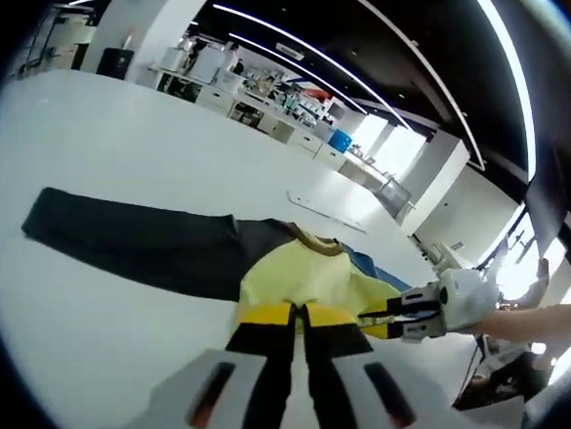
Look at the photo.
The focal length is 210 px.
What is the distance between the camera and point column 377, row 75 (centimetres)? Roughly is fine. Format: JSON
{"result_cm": 351}
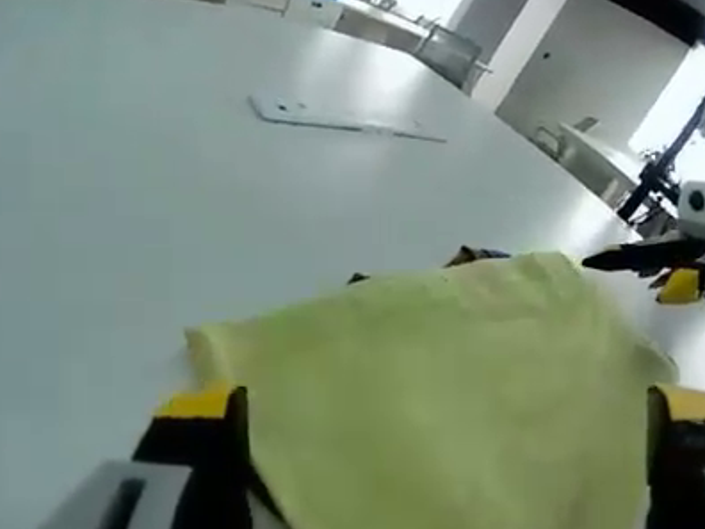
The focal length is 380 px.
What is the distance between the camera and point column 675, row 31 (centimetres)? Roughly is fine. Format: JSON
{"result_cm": 264}
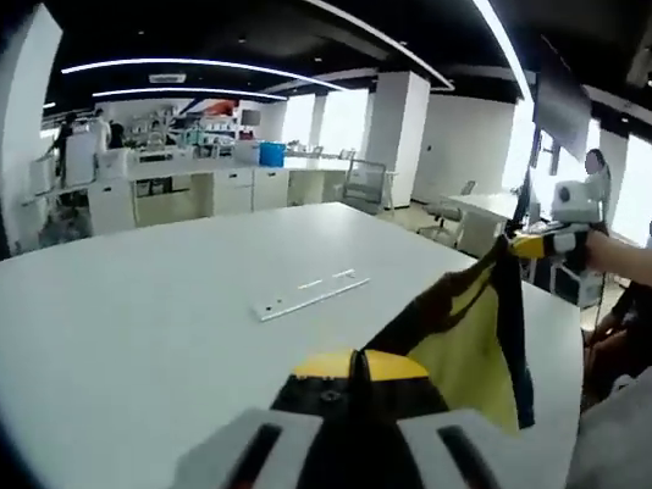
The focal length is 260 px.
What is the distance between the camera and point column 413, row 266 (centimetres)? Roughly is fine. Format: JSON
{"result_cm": 71}
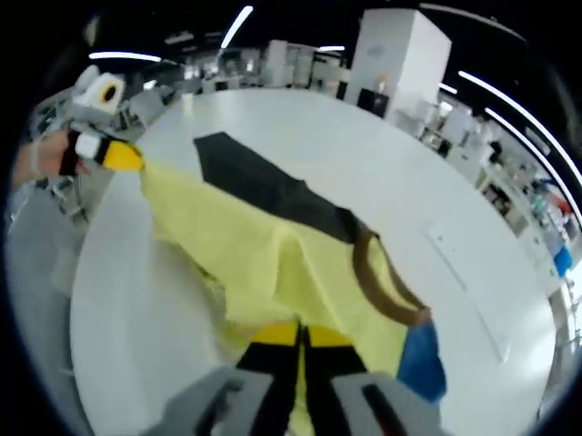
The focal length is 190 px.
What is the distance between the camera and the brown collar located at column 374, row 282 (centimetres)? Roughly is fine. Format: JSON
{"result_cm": 19}
